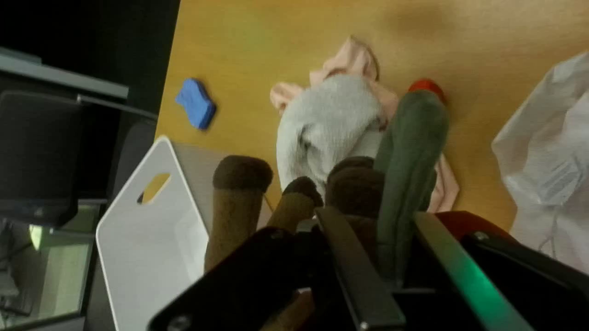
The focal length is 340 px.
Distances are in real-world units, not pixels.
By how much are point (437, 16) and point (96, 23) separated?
3.904 metres

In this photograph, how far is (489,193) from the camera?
387 millimetres

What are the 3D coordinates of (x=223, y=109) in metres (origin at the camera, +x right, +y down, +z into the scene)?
(-0.153, -0.121, 0.712)

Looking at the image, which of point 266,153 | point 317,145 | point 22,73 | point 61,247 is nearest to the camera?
point 317,145

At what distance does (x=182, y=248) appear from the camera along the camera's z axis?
2.363ft

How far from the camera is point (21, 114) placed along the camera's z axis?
4.383 feet

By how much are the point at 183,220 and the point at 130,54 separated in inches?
107.52

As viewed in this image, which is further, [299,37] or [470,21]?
[299,37]

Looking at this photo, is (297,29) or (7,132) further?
(7,132)

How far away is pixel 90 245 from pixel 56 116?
7.584ft

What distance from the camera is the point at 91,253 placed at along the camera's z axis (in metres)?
3.239

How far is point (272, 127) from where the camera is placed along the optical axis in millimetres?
617

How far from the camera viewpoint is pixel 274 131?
61.5cm

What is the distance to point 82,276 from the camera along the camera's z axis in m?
3.257

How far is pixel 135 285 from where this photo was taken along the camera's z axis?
0.596 meters

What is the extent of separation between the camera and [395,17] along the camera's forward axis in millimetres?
473

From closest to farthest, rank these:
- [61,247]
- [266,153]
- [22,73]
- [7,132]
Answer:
[266,153], [7,132], [22,73], [61,247]

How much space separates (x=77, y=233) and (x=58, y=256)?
40.9 centimetres

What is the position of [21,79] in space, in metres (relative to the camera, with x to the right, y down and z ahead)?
(-2.034, -0.651, 2.505)

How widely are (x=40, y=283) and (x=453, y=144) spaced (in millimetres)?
3827

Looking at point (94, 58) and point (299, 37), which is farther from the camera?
point (94, 58)

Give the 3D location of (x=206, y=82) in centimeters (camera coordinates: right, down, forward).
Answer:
(-20.2, -18.9, 75.8)

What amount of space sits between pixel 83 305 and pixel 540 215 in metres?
3.921
